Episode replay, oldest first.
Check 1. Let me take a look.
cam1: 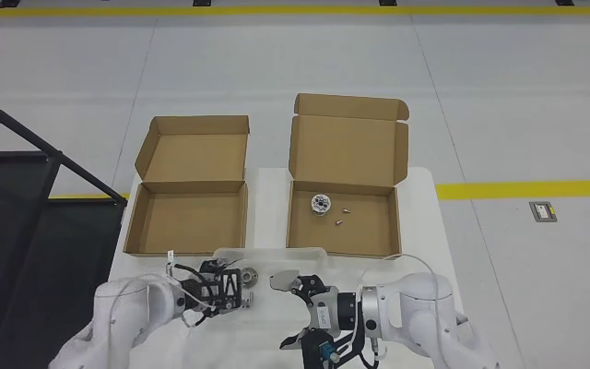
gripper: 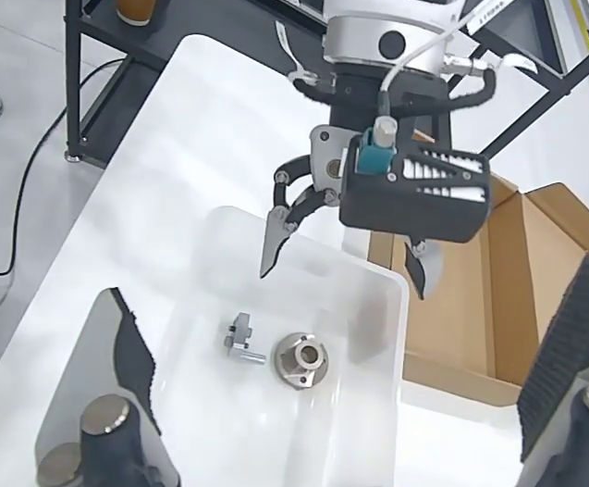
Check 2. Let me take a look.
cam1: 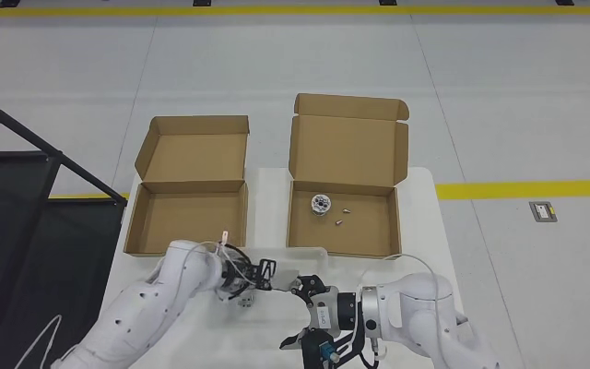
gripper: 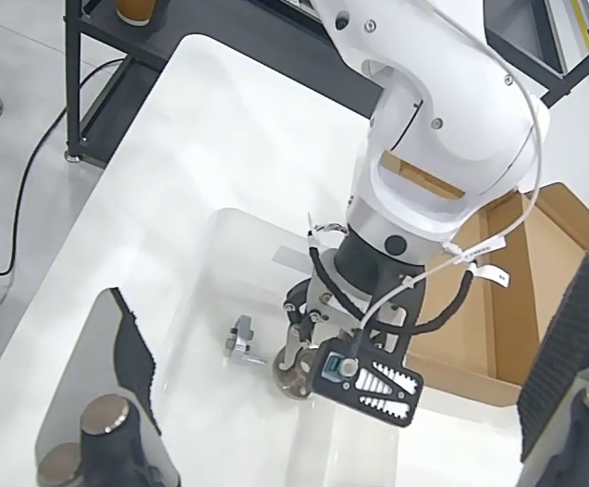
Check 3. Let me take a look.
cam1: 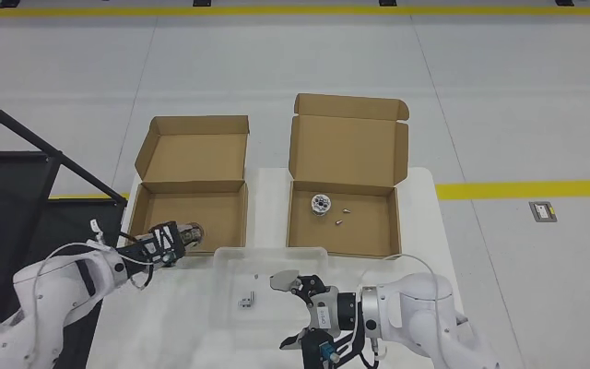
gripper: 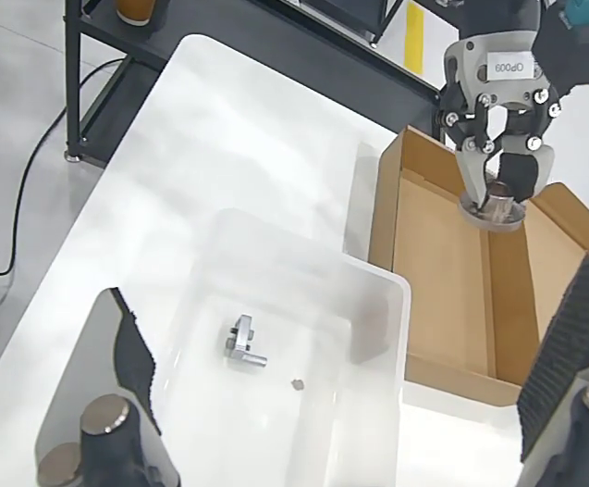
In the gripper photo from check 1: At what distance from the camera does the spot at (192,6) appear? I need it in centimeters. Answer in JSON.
{"value_cm": 77.5}

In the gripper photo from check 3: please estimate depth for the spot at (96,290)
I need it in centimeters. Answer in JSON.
{"value_cm": 40.7}

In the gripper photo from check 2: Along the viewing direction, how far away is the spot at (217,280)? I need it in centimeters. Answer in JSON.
{"value_cm": 44.6}

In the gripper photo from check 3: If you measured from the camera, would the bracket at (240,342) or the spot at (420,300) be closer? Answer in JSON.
{"value": "bracket at (240,342)"}

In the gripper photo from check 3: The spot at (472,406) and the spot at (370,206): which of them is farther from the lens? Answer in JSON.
{"value": "spot at (370,206)"}

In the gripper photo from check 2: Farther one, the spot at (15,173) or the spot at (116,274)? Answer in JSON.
{"value": "spot at (15,173)"}

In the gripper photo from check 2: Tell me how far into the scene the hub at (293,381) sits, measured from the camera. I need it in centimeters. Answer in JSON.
{"value_cm": 40.7}

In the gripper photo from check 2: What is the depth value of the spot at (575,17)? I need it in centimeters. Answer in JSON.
{"value_cm": 232.4}

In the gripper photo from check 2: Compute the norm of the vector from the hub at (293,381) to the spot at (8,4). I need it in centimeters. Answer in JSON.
{"value_cm": 121.8}

